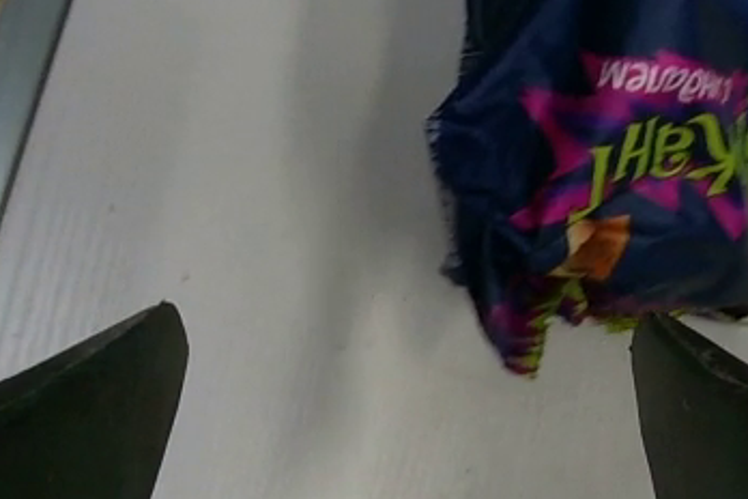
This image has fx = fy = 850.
How far does the bag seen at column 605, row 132 sit from the gripper fingertips in cm?
Answer: 12.3
